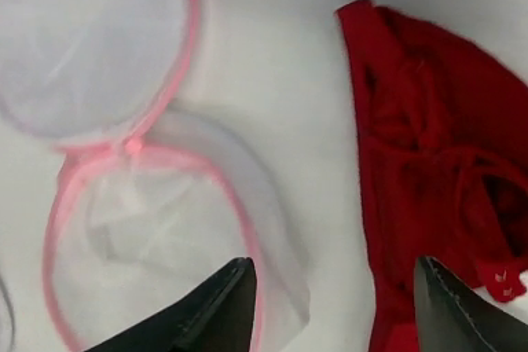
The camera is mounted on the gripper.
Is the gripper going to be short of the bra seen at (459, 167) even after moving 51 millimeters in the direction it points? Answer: Yep
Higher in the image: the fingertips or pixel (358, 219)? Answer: Pixel (358, 219)
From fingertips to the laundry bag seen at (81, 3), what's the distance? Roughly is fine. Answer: 271 millimeters
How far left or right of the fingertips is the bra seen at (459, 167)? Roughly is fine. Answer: Right by 63 millimeters
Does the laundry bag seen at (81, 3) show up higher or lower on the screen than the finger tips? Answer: Higher
